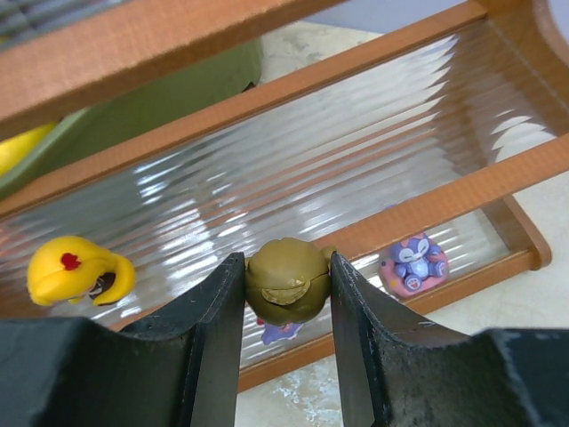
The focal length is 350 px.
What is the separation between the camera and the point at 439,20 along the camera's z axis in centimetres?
25.7

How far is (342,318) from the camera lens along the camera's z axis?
4.06 inches

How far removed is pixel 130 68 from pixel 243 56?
0.333 m

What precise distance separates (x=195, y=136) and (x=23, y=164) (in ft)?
0.398

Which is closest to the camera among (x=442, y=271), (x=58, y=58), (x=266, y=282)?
(x=58, y=58)

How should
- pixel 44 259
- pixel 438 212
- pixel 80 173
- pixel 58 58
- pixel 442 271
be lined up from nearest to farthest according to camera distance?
pixel 58 58
pixel 44 259
pixel 438 212
pixel 80 173
pixel 442 271

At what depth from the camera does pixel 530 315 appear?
31.7 cm

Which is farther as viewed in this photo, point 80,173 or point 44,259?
point 80,173

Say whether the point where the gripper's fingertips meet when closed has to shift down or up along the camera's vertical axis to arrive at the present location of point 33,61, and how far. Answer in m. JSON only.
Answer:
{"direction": "up", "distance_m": 0.059}

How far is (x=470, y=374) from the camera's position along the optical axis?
0.037 m

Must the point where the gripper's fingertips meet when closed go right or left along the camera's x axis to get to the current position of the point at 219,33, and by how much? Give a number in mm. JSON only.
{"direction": "left", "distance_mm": 18}

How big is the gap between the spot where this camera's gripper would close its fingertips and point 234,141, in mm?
136

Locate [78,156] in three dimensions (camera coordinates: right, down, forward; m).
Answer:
(-0.163, -0.048, 0.265)

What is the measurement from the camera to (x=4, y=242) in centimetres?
24.5

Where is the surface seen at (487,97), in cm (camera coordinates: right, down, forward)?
(15.0, -9.3, 26.4)

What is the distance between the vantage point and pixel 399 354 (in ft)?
0.164

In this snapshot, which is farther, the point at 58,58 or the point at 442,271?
the point at 442,271

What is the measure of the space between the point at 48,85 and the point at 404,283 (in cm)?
29.5

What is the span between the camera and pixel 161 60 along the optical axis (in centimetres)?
9.4

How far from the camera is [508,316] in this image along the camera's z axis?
0.319m

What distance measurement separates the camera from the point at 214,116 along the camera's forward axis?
9.90 inches

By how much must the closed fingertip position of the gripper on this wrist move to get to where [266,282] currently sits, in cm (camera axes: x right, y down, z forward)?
(-0.8, 0.5, -2.1)

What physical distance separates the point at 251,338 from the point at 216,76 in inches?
10.54

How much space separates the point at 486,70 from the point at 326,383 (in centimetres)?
29.4

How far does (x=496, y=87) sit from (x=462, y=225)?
14.2 centimetres

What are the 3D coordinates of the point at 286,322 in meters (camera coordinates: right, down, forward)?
(-0.002, 0.040, 0.134)

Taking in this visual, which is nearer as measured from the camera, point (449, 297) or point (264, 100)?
point (264, 100)
